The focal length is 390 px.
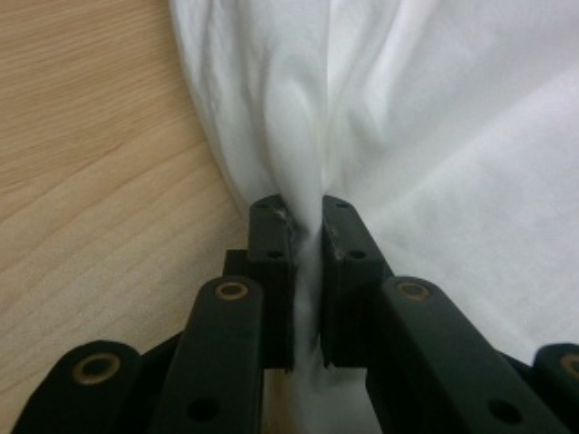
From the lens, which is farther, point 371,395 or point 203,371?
point 371,395

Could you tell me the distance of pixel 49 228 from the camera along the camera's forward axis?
11.6 cm

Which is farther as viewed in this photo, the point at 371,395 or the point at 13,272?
the point at 13,272

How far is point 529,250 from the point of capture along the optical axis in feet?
0.372

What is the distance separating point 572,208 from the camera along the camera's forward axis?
0.125 metres

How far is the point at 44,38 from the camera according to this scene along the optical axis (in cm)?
14.7

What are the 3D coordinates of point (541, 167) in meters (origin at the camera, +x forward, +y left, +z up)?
(0.131, -0.081, 0.016)

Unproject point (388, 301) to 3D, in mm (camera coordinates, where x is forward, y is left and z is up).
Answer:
(71, -17, -15)

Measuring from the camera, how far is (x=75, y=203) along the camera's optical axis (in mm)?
120

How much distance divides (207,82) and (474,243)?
9.8cm

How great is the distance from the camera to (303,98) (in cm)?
12.6

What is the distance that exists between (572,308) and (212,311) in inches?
4.54

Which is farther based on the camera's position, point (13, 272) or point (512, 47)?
point (512, 47)

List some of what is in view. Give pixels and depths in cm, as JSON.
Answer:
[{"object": "cloth", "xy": [303, 136], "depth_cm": 11.2}]

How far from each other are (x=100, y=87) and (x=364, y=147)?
3.83 inches

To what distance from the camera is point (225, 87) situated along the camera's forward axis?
13.0 centimetres

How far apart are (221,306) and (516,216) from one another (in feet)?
0.313

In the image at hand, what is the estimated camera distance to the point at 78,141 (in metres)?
0.129
